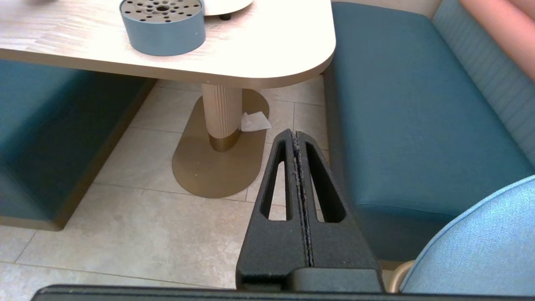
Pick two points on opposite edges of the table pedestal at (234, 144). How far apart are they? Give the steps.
Actual size ≈ 38.0 cm
Edge pixels: (182, 136), (263, 149)
Size in pixels = sqrt((263 - 182)^2 + (149 - 136)^2) = 82 px
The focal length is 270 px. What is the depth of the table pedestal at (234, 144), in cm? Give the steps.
Depth = focal length * actual size / size in pixels = 270 * 38.0 / 82 = 125.1 cm
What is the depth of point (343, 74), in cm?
92.8
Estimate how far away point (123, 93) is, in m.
1.114
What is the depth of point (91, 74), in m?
0.901
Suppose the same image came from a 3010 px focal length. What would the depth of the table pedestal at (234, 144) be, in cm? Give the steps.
Depth = focal length * actual size / size in pixels = 3010 * 38.0 / 82 = 1394.9 cm
